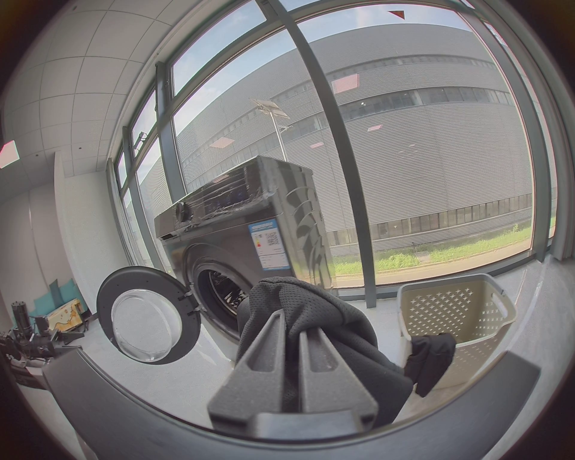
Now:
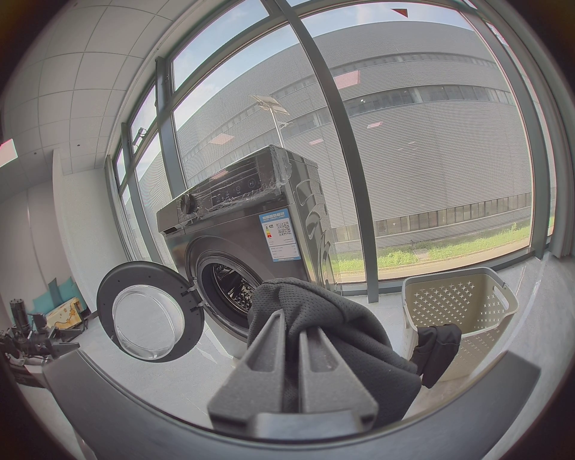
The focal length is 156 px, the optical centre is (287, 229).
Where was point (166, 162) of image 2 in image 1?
[166, 167]
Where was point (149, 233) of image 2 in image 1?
[149, 236]
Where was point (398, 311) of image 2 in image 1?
[395, 317]
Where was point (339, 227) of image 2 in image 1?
[340, 230]
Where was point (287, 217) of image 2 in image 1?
[275, 227]
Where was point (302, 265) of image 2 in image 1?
[292, 274]
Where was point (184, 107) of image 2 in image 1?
[184, 111]
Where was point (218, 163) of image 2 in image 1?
[220, 166]
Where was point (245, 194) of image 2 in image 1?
[235, 204]
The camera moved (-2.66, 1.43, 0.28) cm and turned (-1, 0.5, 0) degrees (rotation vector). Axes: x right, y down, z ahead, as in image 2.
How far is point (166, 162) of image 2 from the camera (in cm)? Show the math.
Match in image 1: (166, 167)
Lens distortion: too large to triangulate
Depth by eye ≈ 119.2 cm
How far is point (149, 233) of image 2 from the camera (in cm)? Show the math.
Match in image 1: (149, 236)
Lens distortion: too large to triangulate
Depth by eye ≈ 200.3 cm
